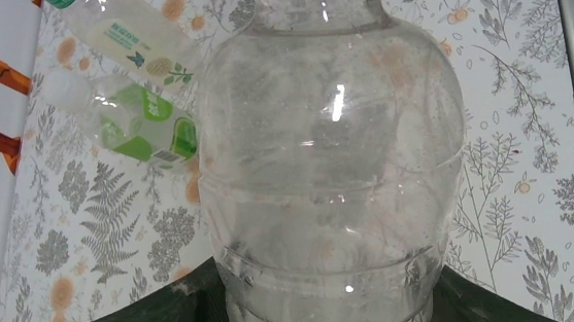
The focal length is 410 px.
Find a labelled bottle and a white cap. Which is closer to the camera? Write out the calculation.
Labelled bottle: pixel (104, 12), depth ~ 36.7 cm
White cap: pixel (67, 92), depth ~ 31.8 cm
Compare the depths: 31.8 < 36.7
Closer: white cap
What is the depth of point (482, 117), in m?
0.341
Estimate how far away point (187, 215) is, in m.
0.445
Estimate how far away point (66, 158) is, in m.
0.547
